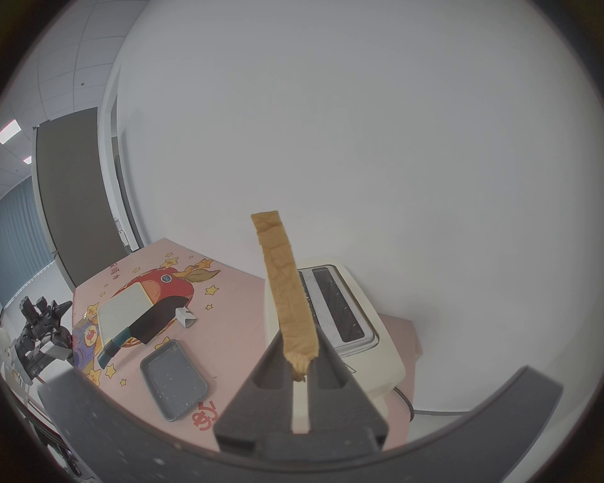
[request] Less than 6 in from the camera: is that where the surface at (396, 234) is? Reply YES or NO.
[reply] NO
[request] The surface at (198, 280) — depth?
[reply] It's about 18.4 in away.
[request] Which is nearer to us in this shot, the surface at (250, 156) or the surface at (327, 261)?
[reply] It looks like the surface at (327, 261) is nearer.
[request] Which has the larger distance to the camera, the surface at (392, 158) or the surface at (377, 274)?
[reply] It's the surface at (377, 274).
[request] What's the camera depth reading for the surface at (383, 105)?
[reply] 7.1 in from the camera.
